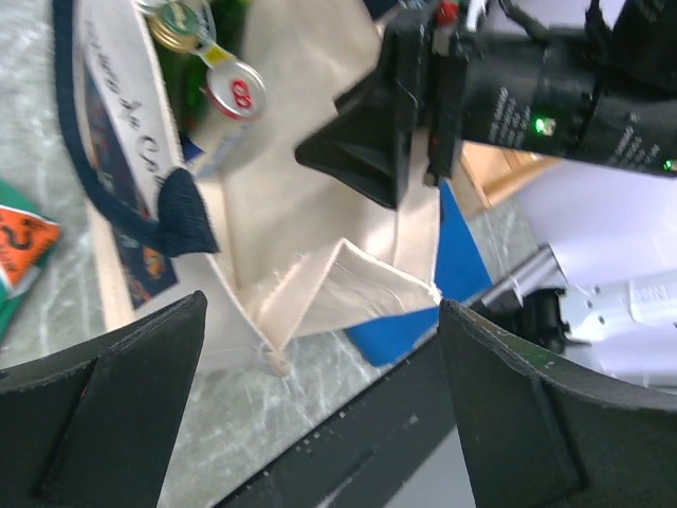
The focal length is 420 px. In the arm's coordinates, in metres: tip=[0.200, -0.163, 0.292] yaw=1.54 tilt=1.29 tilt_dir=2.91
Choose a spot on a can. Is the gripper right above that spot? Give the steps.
Can: pixel (234, 97)
Going straight down, the gripper lands at: (267, 323)
Gap right in the image: about 0.005 m (measured in the arm's xy plane; from this camera angle, the point appears left of the landing spot)
Gap up in the image: about 0.197 m
Image right, in the arm's axes = (cos(yaw), sin(yaw)) = (cos(1.54), sin(1.54)) = (0.031, 1.000)
Image up, in the arm's axes = (-sin(yaw), cos(yaw)) = (-1.000, 0.031)
Move = gap right * image right + gap up * image up = 0.005 * (0.031, 1.000) + 0.197 * (-1.000, 0.031) = (-0.197, 0.011) m
Goal = tip + move = (0.200, -0.163) + (-0.197, 0.011) = (0.003, -0.152) m
Length of the move = sqrt((-0.197)^2 + 0.011^2) = 0.197 m
Lined up (within 0.02 m)? 0.197 >= 0.02, so no
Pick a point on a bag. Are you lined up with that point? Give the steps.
Bag: pixel (304, 258)
Going straight down, the gripper lands at: (267, 323)
Gap right in the image: about 0.021 m
Gap up in the image: about 0.037 m
Image right, in the arm's axes = (cos(yaw), sin(yaw)) = (cos(1.54), sin(1.54)) = (0.031, 1.000)
Image up, in the arm's axes = (-sin(yaw), cos(yaw)) = (-1.000, 0.031)
Move = gap right * image right + gap up * image up = 0.021 * (0.031, 1.000) + 0.037 * (-1.000, 0.031) = (-0.036, 0.022) m
Goal = tip + move = (0.200, -0.163) + (-0.036, 0.022) = (0.164, -0.141) m
Length of the move = sqrt((-0.036)^2 + 0.022^2) = 0.042 m
Lined up (within 0.02 m)? 0.042 >= 0.02, so no
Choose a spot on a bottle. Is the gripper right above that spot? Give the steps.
Bottle: pixel (175, 23)
Going straight down, the gripper lands at: (267, 323)
Gap right in the image: about -0.054 m
Gap up in the image: about 0.188 m
Image right, in the arm's axes = (cos(yaw), sin(yaw)) = (cos(1.54), sin(1.54)) = (0.031, 1.000)
Image up, in the arm's axes = (-sin(yaw), cos(yaw)) = (-1.000, 0.031)
Move = gap right * image right + gap up * image up = -0.054 * (0.031, 1.000) + 0.188 * (-1.000, 0.031) = (-0.190, -0.048) m
Goal = tip + move = (0.200, -0.163) + (-0.190, -0.048) = (0.010, -0.211) m
Length of the move = sqrt((-0.190)^2 + (-0.048)^2) = 0.196 m
Lined up (within 0.02 m)? 0.196 >= 0.02, so no
